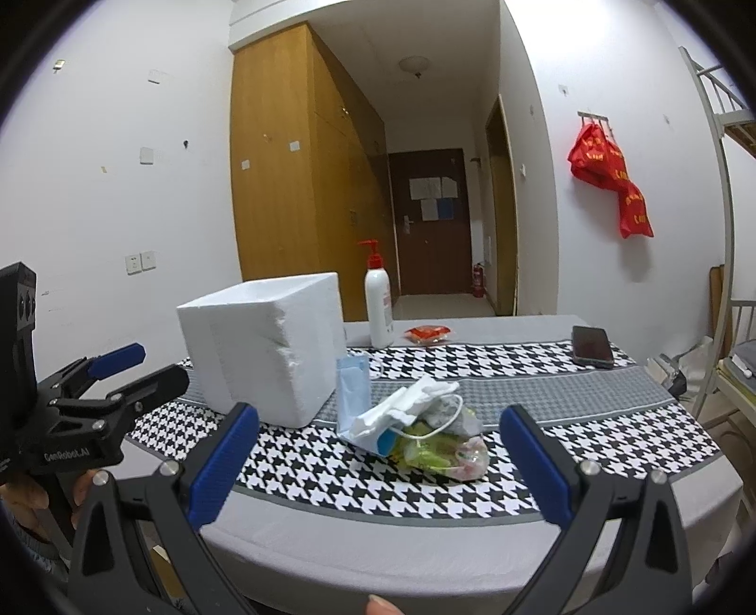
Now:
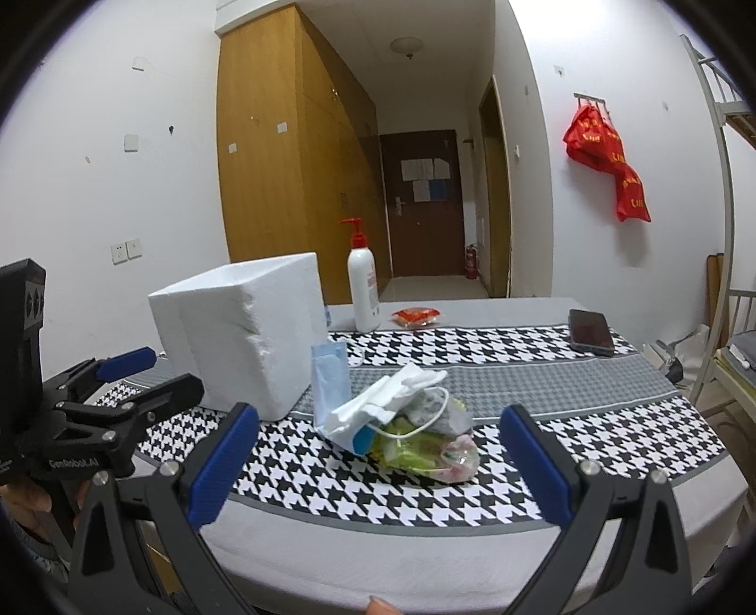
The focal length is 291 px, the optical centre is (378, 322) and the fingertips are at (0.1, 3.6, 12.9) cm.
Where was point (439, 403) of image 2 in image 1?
[454, 408]
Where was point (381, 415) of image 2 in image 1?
[404, 418]
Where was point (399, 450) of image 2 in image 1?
[418, 450]
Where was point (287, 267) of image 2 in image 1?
[314, 286]
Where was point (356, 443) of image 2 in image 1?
[379, 444]
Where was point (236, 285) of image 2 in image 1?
[270, 301]
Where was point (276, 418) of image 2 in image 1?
[300, 425]
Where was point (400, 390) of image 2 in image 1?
[420, 396]
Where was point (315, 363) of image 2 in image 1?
[340, 374]
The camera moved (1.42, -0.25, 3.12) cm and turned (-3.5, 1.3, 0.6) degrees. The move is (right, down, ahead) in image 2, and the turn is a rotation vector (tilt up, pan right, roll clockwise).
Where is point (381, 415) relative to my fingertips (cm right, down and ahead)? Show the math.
Match in image 1: (404, 418)
Lens distortion: small
With the camera's turn undone = (404, 418) rotated by (3.5, -1.3, -0.6) degrees = (398, 398)
Parallax in x = 398 − 381 = 17 px
Pixels from centre = 398 − 378 = 20 px
Depth = (focal length × move right − pixels from centre × move ahead) ÷ parallax = (291 × 1.42 − 20 × 3.12) ÷ 17 = (413.22 − 62.4) ÷ 17 = 350.82 ÷ 17 = 20.6 cm
Right of the camera ≈ 0.2 cm
Down from the camera ≈ 6.9 cm
Offset = (right, down, depth) − fingertips = (0.2, 6.9, 20.6) − (0.1, 3.6, 12.9) = (0.1, 3.3, 7.7) cm
Between the fingers? no
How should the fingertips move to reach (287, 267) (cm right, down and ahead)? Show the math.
Match in image 1: (314, 286)
Lens distortion: too large to triangulate
Depth ≈ 31.8 cm
Right of the camera ≈ -10.4 cm
Down from the camera ≈ -6.3 cm
Offset = (right, down, depth) − fingertips = (-10.4, -6.3, 31.8) − (0.1, 3.6, 12.9) = (-10.5, -9.9, 18.9) cm
Between the fingers? no
